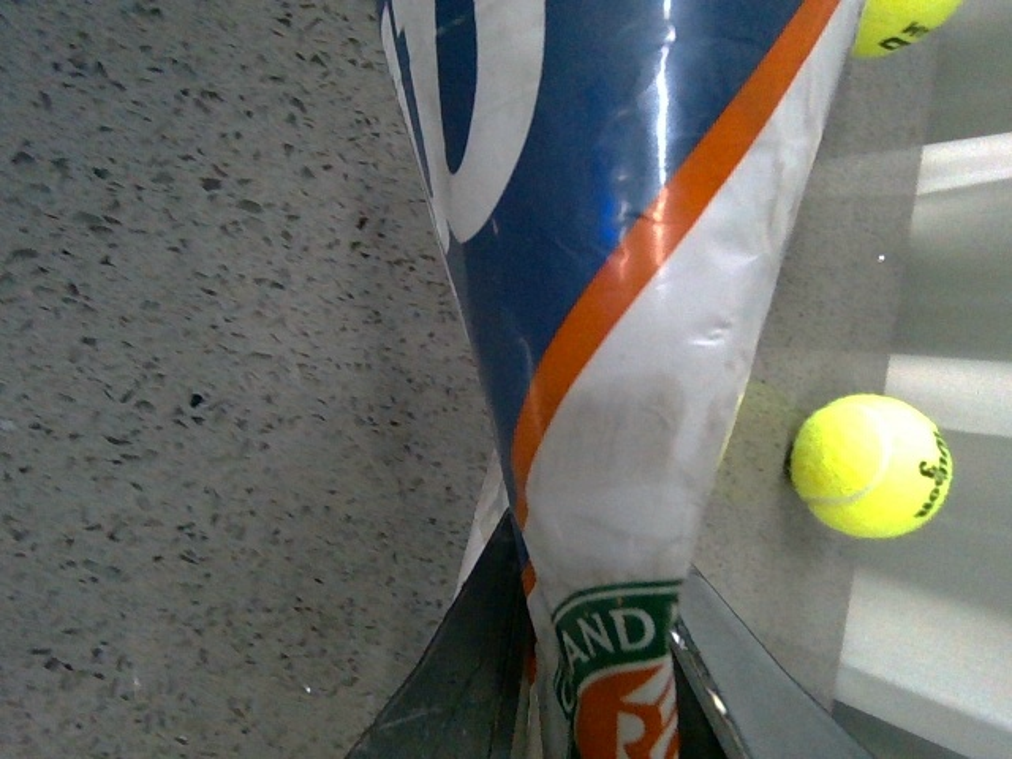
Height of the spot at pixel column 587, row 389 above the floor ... 92 millimetres
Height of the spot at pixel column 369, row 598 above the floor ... 0 millimetres
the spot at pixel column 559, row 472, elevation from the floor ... 90 millimetres
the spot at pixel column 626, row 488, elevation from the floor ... 95 millimetres
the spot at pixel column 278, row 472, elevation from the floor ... 0 millimetres
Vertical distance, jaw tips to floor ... 66 millimetres
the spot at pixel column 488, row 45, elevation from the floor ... 81 millimetres
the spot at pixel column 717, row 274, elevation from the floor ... 100 millimetres
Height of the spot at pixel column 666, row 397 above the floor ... 98 millimetres
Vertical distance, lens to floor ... 132 millimetres
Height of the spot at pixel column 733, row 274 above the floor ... 101 millimetres
